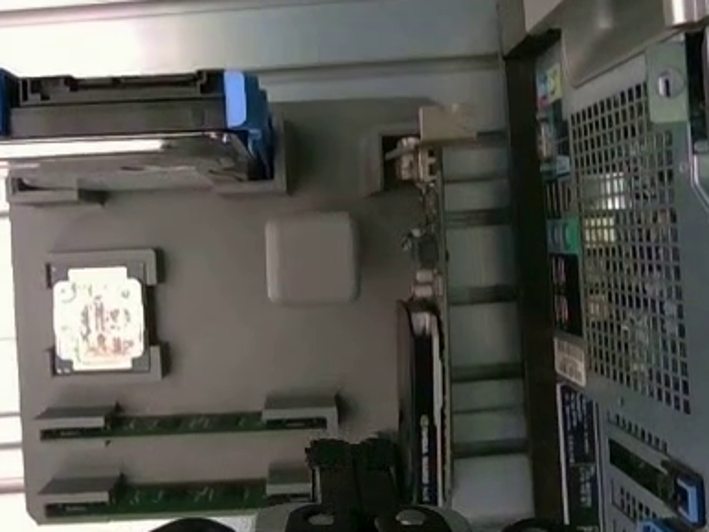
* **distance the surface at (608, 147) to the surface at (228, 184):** 159mm
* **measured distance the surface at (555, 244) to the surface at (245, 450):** 183mm
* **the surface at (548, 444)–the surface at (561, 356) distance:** 46mm
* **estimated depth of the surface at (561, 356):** 354mm
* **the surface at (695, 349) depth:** 231mm
